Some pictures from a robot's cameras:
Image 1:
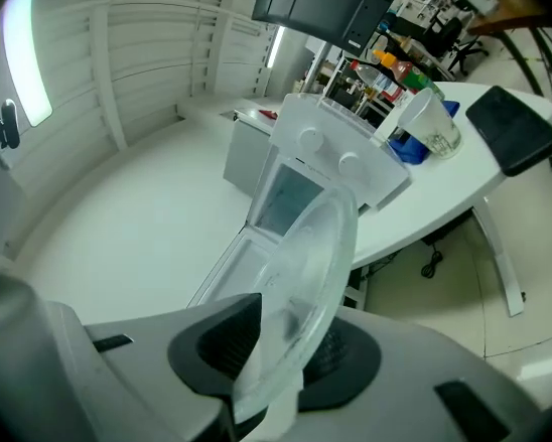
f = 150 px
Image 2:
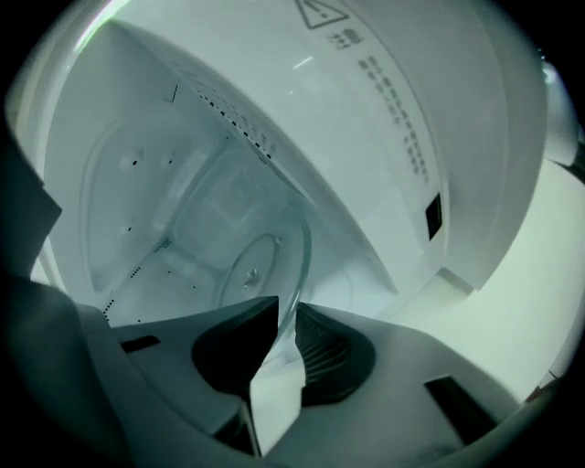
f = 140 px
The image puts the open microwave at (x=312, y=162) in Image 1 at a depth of 27 centimeters.
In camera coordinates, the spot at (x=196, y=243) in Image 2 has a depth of 28 centimeters.
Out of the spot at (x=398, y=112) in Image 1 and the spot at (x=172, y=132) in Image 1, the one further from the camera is the spot at (x=172, y=132) in Image 1.
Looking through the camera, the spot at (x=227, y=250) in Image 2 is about 30 centimeters away.
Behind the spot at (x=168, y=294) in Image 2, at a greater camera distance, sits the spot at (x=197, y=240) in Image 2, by 8 centimeters.
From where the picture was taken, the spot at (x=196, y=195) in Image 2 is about 23 centimeters away.
